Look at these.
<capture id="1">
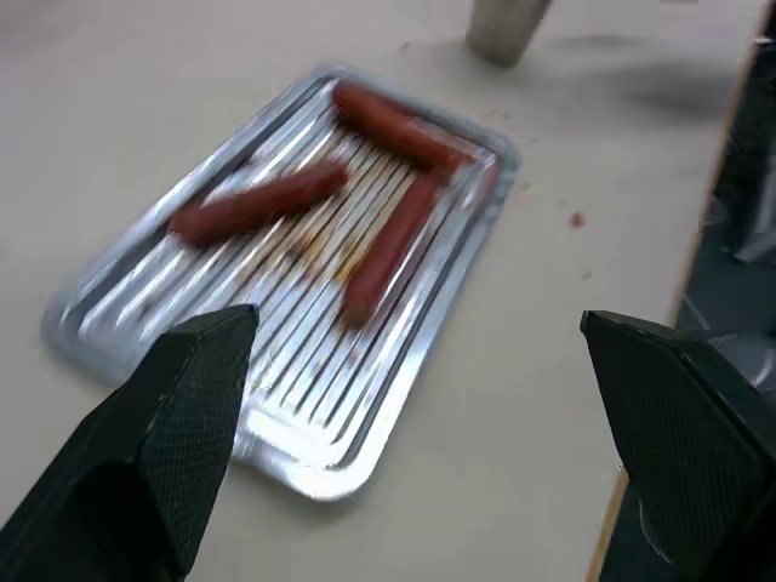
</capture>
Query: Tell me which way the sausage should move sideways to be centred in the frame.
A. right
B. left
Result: A. right
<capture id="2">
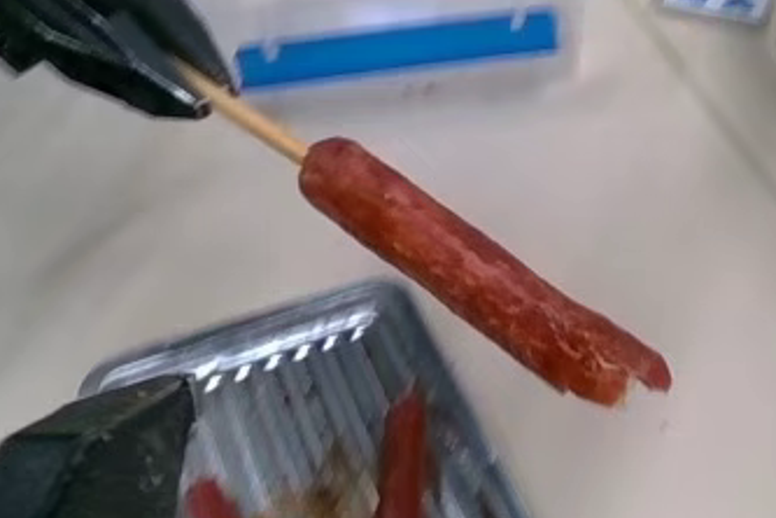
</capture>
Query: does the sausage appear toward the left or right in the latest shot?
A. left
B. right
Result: B. right
